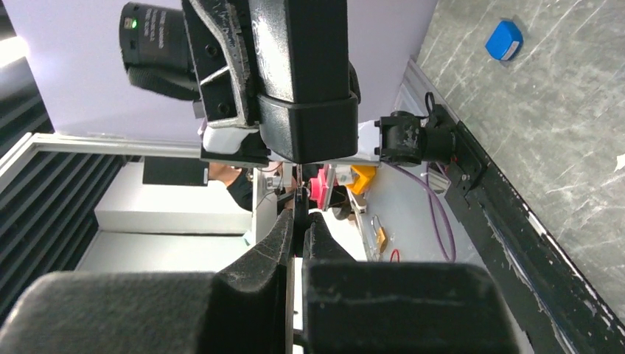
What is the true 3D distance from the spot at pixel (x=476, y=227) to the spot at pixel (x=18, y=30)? Roughly 0.95 meters in a straight line.
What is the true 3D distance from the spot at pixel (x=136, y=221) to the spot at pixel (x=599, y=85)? Roughly 3.84 meters in a straight line.
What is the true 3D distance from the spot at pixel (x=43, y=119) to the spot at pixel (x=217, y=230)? Roughly 1.82 meters in a straight line.
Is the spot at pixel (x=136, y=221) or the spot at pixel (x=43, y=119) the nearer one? The spot at pixel (x=43, y=119), it seems.
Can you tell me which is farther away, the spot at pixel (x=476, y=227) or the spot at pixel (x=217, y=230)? The farther one is the spot at pixel (x=217, y=230).
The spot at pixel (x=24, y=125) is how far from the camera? Somewhere near 2.38 meters.
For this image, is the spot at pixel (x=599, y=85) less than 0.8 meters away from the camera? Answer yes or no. yes
